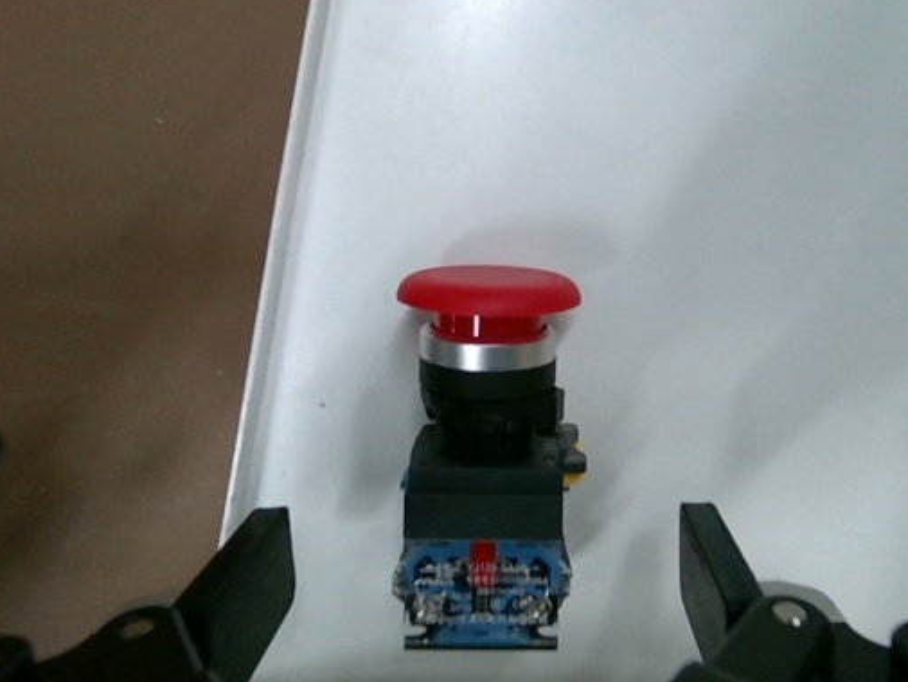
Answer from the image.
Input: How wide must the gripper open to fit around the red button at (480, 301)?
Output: Roughly 0.022m
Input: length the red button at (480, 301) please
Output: Roughly 0.048m
